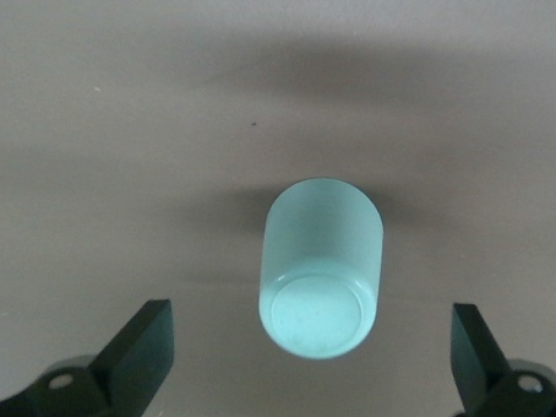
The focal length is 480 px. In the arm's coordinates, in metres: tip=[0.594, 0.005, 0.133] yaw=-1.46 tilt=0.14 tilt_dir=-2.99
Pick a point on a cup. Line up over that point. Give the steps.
Cup: pixel (322, 264)
Going straight down, the gripper lands at: (326, 200)
Error right in the picture ≈ 0.000 m
Error up in the picture ≈ -0.010 m
Picture right, in the arm's axes = (cos(yaw), sin(yaw)) = (cos(-1.46), sin(-1.46)) = (0.111, -0.994)
Picture up, in the arm's axes = (-sin(yaw), cos(yaw)) = (0.994, 0.111)
Move = error right × picture right + error up × picture up = 0.000 × (0.111, -0.994) + (-0.010) × (0.994, 0.111) = (-0.010, -0.001) m
Target = tip + move = (0.594, 0.005) + (-0.010, -0.001) = (0.584, 0.004) m
Distance to move = √((-0.010)² + (-0.001)²) = 0.010 m
Already lined up (within 0.02 m)? 0.010 < 0.02, so yes
